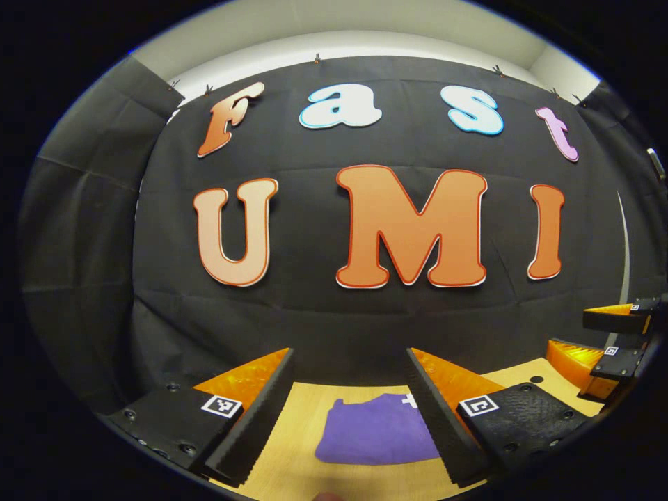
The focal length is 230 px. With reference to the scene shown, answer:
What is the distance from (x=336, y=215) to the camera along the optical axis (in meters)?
0.521

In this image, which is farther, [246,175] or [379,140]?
[246,175]

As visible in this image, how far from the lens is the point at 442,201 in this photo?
46.4 centimetres

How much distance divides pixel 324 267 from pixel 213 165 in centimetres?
52.0

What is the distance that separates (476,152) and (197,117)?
1.009 metres

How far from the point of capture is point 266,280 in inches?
22.56

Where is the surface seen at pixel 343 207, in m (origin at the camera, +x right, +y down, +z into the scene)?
(0.021, -0.115, 0.515)

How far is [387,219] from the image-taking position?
1.605ft

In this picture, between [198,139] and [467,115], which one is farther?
[198,139]

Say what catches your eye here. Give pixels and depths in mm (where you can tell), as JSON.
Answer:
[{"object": "wooden table", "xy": [299, 459]}, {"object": "purple garment", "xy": [376, 435]}, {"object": "black cloth wall", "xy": [390, 327], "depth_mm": 527}]

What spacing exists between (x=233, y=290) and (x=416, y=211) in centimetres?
55.4

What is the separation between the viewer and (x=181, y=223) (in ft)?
2.055

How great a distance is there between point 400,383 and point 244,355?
51.8 centimetres

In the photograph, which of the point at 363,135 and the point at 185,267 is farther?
the point at 185,267

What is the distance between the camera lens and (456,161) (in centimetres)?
46.1

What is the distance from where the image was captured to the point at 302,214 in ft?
1.759

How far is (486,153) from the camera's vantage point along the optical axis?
439 millimetres

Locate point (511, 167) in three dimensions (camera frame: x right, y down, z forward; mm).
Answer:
(465, -261, 414)
